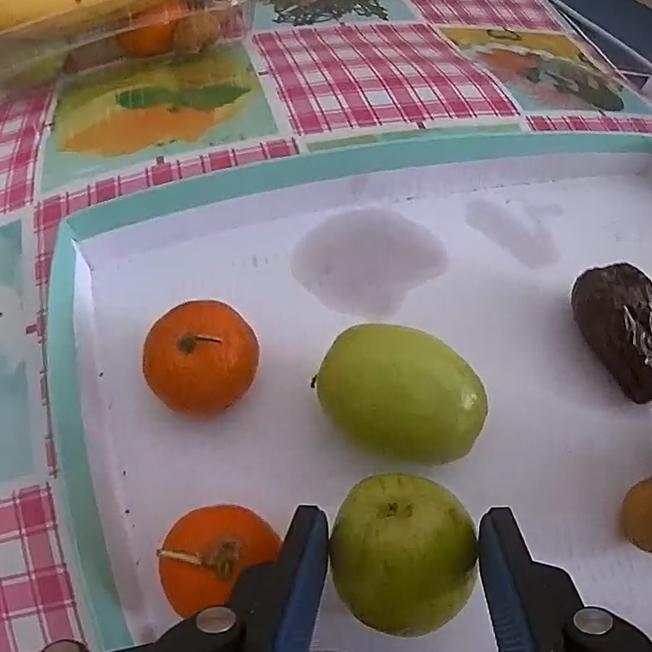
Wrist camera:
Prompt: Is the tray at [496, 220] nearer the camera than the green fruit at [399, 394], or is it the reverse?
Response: I'd say the green fruit.

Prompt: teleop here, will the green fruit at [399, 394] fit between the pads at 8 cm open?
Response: Yes.

